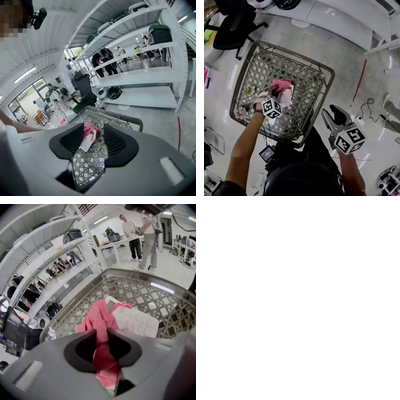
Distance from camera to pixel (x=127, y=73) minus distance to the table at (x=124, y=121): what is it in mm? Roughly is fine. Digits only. 773
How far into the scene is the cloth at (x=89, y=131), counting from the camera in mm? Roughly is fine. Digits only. 349
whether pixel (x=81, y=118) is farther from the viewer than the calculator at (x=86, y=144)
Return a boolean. True
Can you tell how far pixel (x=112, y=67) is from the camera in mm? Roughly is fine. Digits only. 2155
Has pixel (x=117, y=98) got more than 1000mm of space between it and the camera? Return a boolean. True
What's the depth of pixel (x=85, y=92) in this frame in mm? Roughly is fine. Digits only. 1333
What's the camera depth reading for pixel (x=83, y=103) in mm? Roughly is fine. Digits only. 1349
